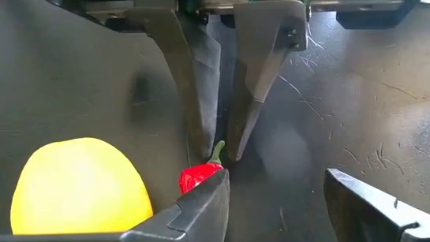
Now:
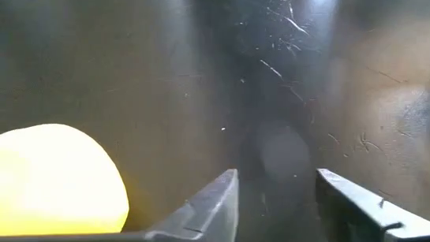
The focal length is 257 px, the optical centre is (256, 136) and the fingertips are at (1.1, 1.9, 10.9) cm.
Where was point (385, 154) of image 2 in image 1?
[402, 172]
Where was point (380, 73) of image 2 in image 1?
[397, 89]
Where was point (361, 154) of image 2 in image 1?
[379, 171]
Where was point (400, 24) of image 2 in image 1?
[417, 41]
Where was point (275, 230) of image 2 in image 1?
out of view
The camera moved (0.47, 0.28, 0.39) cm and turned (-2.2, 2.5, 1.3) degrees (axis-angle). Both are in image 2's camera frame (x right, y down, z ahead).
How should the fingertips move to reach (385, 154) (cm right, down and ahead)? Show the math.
Match in image 1: (402, 172)
Lens distortion: small
Without the rotation = (402, 172) rotated by (2.2, -2.5, -1.3) degrees = (388, 158)
Disparity in y = 158 - 154 = 4 px, too small to triangulate
Depth ≈ 16.8 cm
Right of the camera = (x - centre x) * depth / focal length = (385 - 256) * 16.8 / 257 = 8.4 cm
Down from the camera = (y - centre y) * depth / focal length = (154 - 136) * 16.8 / 257 = 1.2 cm
Offset = (right, down, depth) - fingertips = (8.4, 1.2, 16.8) - (1.1, 1.9, 10.9) = (7.3, -0.7, 5.9) cm
Would closing now pinch that exact spot? no
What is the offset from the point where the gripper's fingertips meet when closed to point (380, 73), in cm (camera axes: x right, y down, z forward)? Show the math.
Match in image 1: (397, 89)
Lens distortion: small
Without the rotation = (397, 89) rotated by (2.2, -2.5, -1.3) degrees = (383, 77)
Disparity in y = 77 - 73 = 4 px, too small to triangulate
Depth ≈ 20.7 cm
Right of the camera = (x - centre x) * depth / focal length = (380 - 256) * 20.7 / 257 = 10.0 cm
Down from the camera = (y - centre y) * depth / focal length = (73 - 136) * 20.7 / 257 = -5.1 cm
Offset = (right, down, depth) - fingertips = (10.0, -5.1, 20.7) - (1.1, 1.9, 10.9) = (8.9, -7.0, 9.8) cm
Would closing now pinch that exact spot? no
